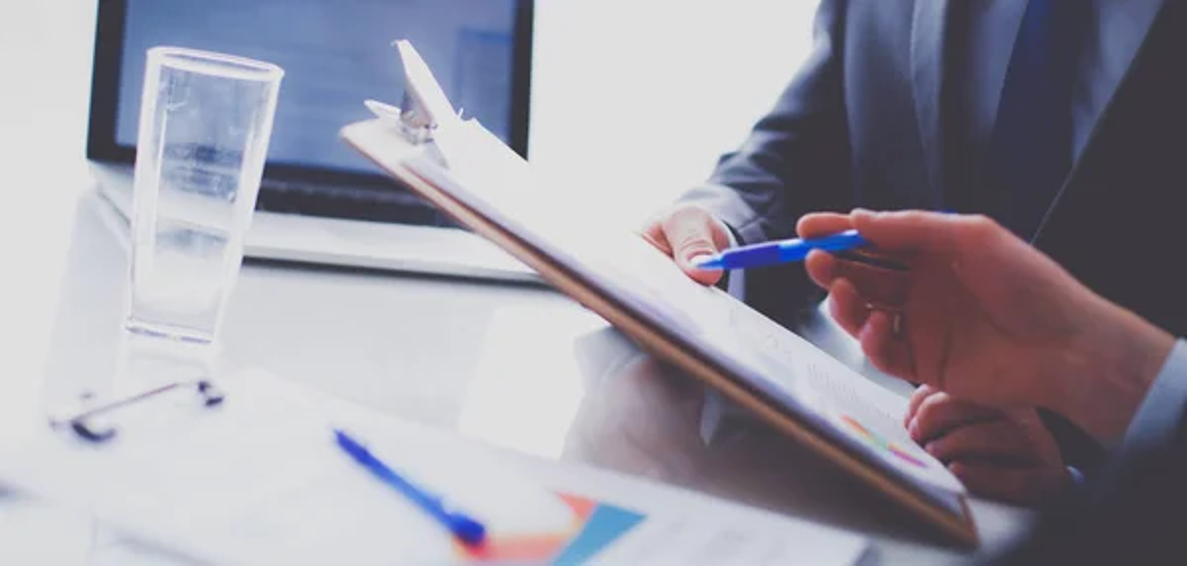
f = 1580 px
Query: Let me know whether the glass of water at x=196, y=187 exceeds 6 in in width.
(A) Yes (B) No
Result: B
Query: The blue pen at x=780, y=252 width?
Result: 0.4 in
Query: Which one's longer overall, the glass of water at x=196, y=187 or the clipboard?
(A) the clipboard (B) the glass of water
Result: A
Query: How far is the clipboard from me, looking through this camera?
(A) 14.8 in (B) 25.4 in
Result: B
